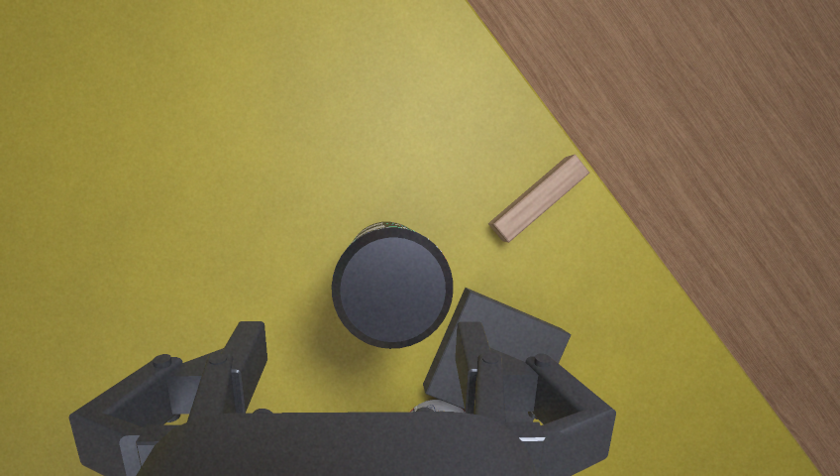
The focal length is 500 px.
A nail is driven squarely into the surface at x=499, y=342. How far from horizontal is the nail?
90 degrees
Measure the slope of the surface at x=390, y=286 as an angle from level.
0 degrees
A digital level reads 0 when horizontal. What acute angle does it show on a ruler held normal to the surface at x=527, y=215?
90 degrees
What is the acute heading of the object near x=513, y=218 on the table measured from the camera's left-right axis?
40 degrees
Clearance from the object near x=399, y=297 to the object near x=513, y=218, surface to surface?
1.9 inches
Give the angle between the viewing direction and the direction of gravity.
6 degrees
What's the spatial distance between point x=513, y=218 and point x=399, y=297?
5.7 inches
